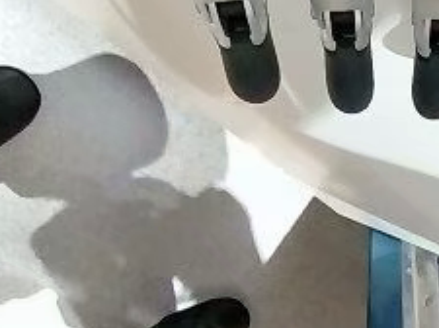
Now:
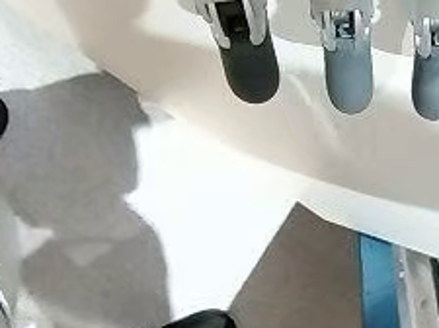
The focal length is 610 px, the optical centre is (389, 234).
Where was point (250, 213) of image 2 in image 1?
[268, 205]
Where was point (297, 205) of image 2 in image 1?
[314, 200]
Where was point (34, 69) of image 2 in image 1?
[67, 55]
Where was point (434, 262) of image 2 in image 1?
out of view
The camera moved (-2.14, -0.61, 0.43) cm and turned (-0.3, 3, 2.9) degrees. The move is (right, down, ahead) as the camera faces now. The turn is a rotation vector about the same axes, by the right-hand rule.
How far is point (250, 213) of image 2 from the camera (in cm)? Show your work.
Same point in image 1: (268, 205)
Lens distortion: small
Without the rotation = (268, 205) rotated by (0.3, -3, -2.9) degrees = (233, 208)
Disparity in x = 233 - 250 = -17 px
Pixels from centre = 233 - 389 = -156 px
Depth = (focal length × move right - pixels from centre × move ahead) / disparity = (610 × (-2.14) - (-156) × 0.43) / (-17) = (-1305.4 - (-67.08)) / (-17) = -1238.32 / (-17) = 72.8 cm
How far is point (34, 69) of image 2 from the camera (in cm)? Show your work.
Same point in image 1: (67, 55)
Lens distortion: small
Without the rotation = (67, 55) rotated by (0.3, -3, -2.9) degrees = (15, 64)
Disparity in x = 15 - 34 = -19 px
Pixels from centre = 15 - 389 = -374 px
Depth = (focal length × move right - pixels from centre × move ahead) / disparity = (610 × (-2.14) - (-374) × 0.43) / (-19) = (-1305.4 - (-160.82)) / (-19) = -1144.58 / (-19) = 60.2 cm
